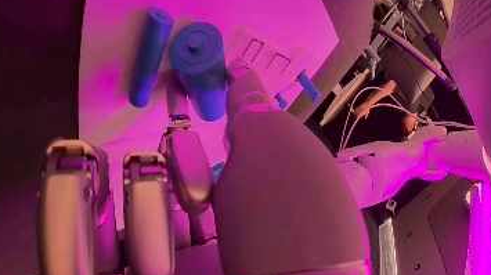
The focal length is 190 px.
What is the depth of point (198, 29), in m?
0.106
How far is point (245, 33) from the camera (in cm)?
13.9
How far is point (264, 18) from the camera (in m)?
0.145
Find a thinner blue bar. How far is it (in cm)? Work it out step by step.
Position in the image: (150, 55)
Edges: (134, 106), (162, 10)
Apparent size = √((162 - 134)² + (106 - 10)²) = 100 px
True size ≈ 5.0 cm
Distance = focal length · true size / apparent size = 190 · 5.0 / 100 = 9.5 cm
